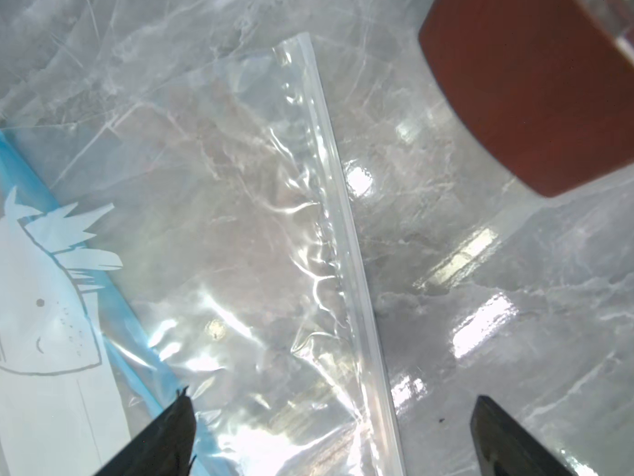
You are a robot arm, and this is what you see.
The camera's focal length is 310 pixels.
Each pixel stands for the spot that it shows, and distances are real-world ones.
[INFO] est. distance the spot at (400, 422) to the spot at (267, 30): 19.5 cm
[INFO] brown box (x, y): (543, 89)
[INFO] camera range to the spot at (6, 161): 17.9 cm
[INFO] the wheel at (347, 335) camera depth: not in the image
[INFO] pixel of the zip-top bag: (261, 235)
